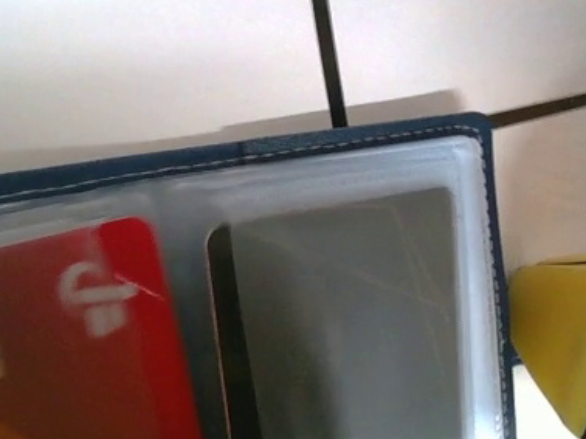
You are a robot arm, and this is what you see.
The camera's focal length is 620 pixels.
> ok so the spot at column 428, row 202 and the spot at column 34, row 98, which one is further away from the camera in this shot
the spot at column 428, row 202
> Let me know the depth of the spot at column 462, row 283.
5.0 inches
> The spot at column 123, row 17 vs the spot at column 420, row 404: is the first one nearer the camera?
yes
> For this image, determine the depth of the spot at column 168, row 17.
3.9 inches
